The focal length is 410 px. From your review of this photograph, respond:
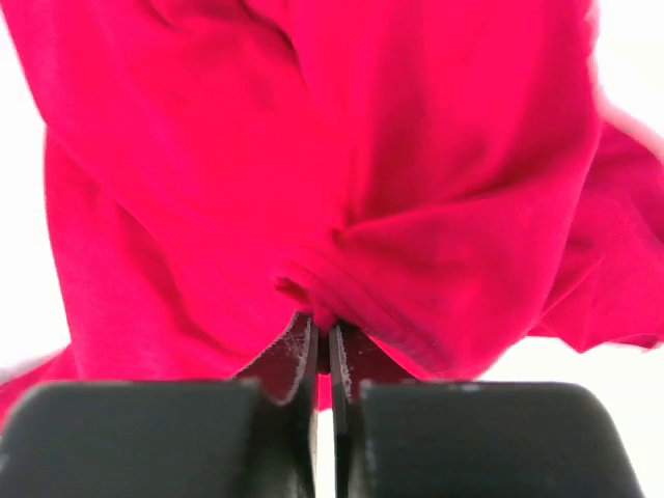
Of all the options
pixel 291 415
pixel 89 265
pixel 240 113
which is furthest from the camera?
pixel 89 265

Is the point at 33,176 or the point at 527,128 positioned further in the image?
the point at 33,176

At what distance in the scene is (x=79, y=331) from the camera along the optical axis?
7.80 inches

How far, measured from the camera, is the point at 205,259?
0.178 metres

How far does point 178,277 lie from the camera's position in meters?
0.189

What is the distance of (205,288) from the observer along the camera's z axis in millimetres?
186

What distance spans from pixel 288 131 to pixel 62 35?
3.71 inches

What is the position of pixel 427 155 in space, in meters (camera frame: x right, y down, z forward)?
(0.036, -0.034, 0.147)

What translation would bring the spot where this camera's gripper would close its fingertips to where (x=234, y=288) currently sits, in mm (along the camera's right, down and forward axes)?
(-40, -3, 32)

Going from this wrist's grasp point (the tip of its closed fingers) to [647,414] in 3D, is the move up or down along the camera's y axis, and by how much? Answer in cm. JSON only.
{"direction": "down", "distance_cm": 6.7}

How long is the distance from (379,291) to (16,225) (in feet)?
0.624

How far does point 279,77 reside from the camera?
0.151m

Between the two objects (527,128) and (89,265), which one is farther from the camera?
(89,265)

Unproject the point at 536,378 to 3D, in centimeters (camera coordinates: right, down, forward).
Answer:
(10.8, 6.7, 21.1)

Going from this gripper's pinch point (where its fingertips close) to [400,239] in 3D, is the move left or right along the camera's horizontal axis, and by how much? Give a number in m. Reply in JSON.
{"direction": "right", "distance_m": 0.027}

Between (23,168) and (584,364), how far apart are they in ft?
0.968

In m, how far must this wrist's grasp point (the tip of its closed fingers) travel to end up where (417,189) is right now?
0.055

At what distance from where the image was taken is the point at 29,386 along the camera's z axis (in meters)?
0.226

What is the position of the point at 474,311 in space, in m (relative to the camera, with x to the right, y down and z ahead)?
(0.052, 0.022, 0.145)

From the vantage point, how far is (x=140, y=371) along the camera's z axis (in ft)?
0.657

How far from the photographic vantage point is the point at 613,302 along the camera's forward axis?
0.171 metres

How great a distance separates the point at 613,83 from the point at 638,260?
0.072m

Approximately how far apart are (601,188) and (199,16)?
164 millimetres

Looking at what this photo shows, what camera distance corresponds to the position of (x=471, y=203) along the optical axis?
5.58 inches

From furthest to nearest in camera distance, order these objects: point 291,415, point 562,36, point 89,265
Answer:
point 89,265 > point 562,36 > point 291,415

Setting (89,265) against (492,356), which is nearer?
(492,356)

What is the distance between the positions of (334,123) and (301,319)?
0.075 m
